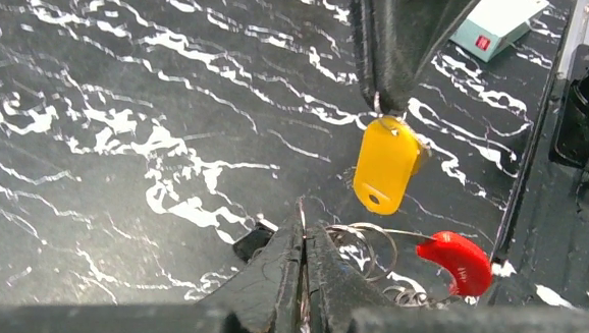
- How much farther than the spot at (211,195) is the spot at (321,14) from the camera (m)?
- 0.159 metres.
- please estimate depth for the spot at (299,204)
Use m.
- 0.293 metres.
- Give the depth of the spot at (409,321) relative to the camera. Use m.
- 0.032 metres.
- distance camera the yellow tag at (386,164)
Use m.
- 0.164 metres.
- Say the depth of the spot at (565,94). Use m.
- 0.414 metres.
